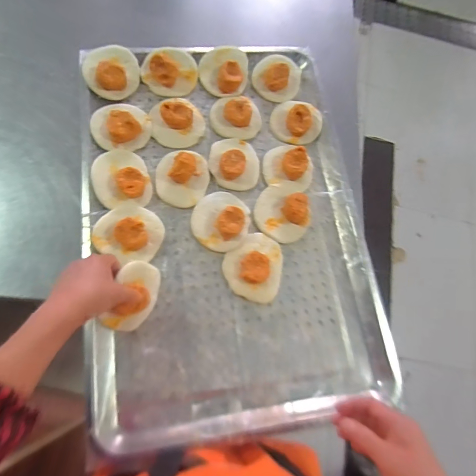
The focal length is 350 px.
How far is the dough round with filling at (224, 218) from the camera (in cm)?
49.3
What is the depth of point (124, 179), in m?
0.483
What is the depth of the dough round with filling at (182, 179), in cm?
50.4
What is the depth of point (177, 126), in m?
0.523
